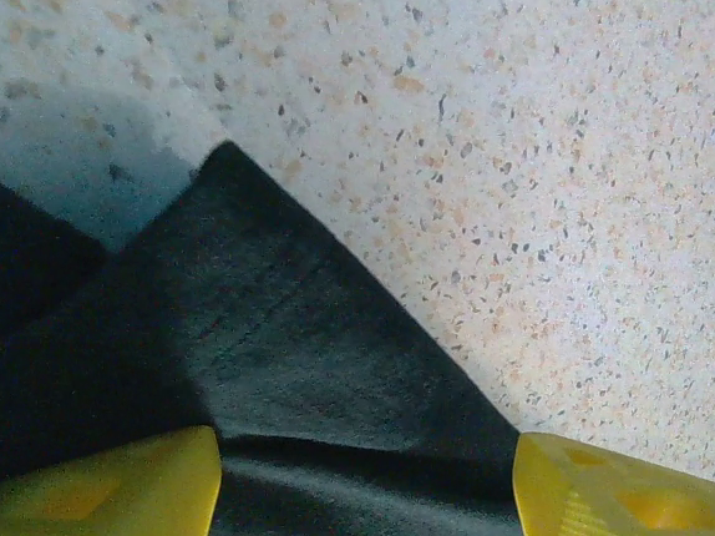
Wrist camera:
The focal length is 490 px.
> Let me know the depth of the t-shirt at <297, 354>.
10.1 centimeters
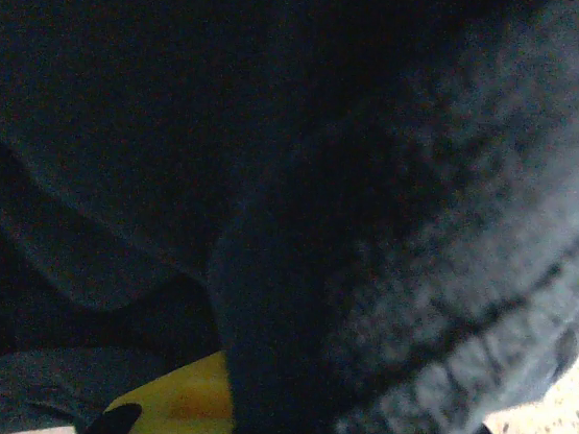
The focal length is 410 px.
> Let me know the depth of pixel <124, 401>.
6.5 centimeters
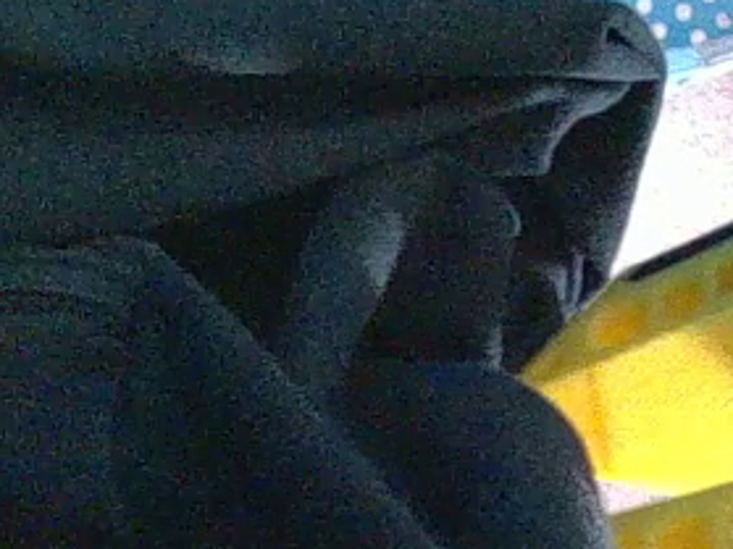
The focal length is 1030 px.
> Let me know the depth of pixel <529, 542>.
8.9 centimeters
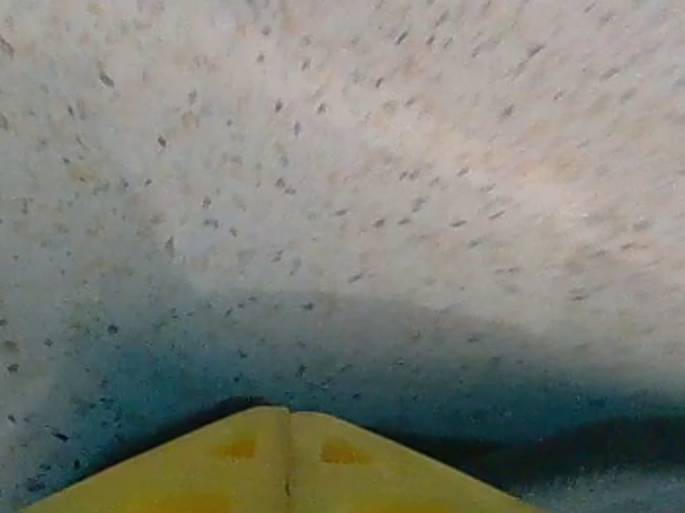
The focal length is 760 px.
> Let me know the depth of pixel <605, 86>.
20.0 centimeters
